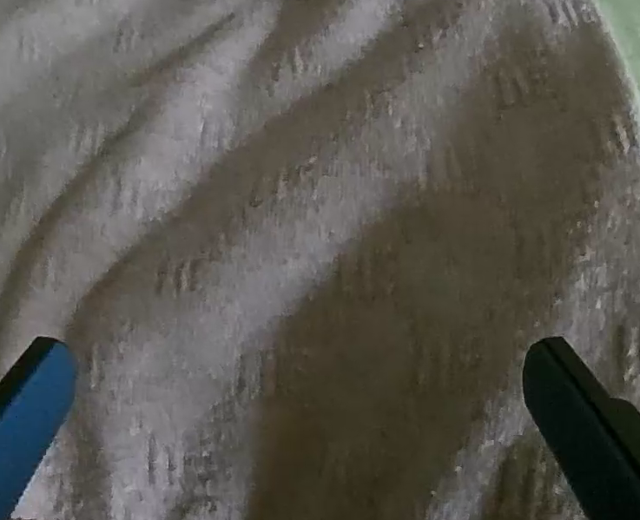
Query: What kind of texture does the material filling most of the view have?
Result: Soft and fuzzy, with small raised tufts
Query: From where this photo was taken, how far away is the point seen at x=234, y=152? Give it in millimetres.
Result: 226
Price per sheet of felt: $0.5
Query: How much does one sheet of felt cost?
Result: One sheet of felt costs $0.5.
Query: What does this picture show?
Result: A close-up of rumpled, fuzzy greyish-beige fabric, with two gripper fingers reaching in from the lower left and lower right.
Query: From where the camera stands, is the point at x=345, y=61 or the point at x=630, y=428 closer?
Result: point at x=630, y=428
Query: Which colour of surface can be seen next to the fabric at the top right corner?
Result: A pale green one
